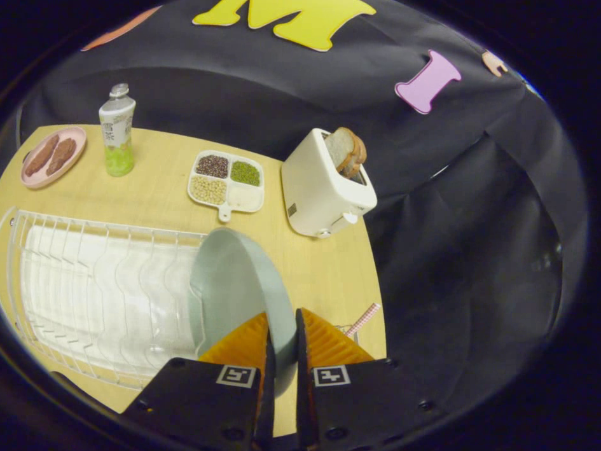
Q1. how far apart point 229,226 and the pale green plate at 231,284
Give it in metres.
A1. 0.21 m

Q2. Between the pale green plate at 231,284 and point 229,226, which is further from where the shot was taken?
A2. point 229,226

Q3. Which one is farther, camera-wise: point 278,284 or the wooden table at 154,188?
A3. the wooden table at 154,188

